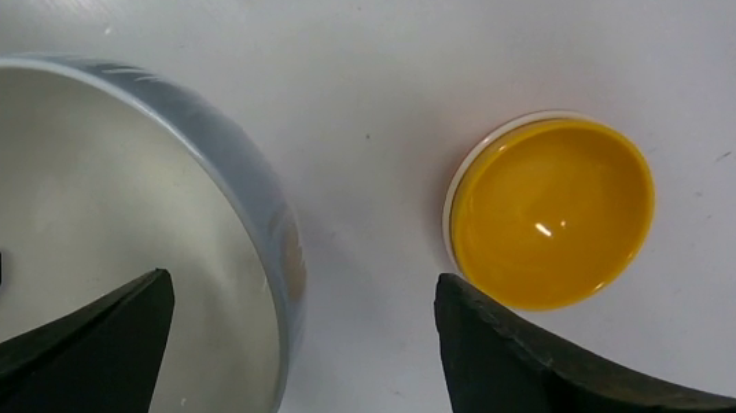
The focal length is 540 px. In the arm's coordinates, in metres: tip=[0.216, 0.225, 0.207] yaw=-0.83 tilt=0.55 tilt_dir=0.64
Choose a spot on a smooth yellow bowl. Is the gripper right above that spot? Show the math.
Smooth yellow bowl: pixel (551, 211)
Where the gripper would land: (294, 141)
Offset right in the picture ≈ 0.156 m
Offset up in the picture ≈ -0.040 m
Picture right, in the arm's axes = (cos(yaw), sin(yaw)) = (cos(-0.83), sin(-0.83)) = (0.675, -0.738)
Picture up, in the arm's axes = (-sin(yaw), cos(yaw)) = (0.738, 0.675)
Move = offset right · picture right + offset up · picture up = 0.156 · (0.675, -0.738) + (-0.040) · (0.738, 0.675) = (0.076, -0.142) m
New position = tip + move = (0.216, 0.225) + (0.076, -0.142) = (0.292, 0.083) m
Length of the move = √(0.076² + (-0.142)²) = 0.161 m
Lined up (within 0.02 m)? 0.161 ≥ 0.02, so no
